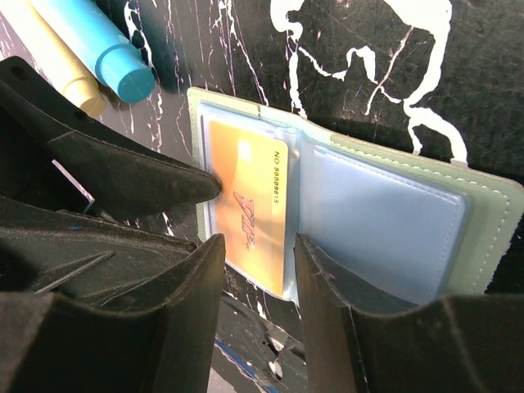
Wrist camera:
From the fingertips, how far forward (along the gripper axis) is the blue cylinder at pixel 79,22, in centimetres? Around 12.7cm.
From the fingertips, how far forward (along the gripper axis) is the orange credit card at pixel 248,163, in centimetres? Around 3.0cm.
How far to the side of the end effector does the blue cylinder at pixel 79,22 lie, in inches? Left by 4.4in.
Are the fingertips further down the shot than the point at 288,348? No.
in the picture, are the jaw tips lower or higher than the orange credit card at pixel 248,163 Lower.
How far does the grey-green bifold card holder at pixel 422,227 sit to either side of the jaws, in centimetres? Right by 5.5cm.
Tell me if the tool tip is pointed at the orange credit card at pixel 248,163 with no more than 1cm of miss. No.
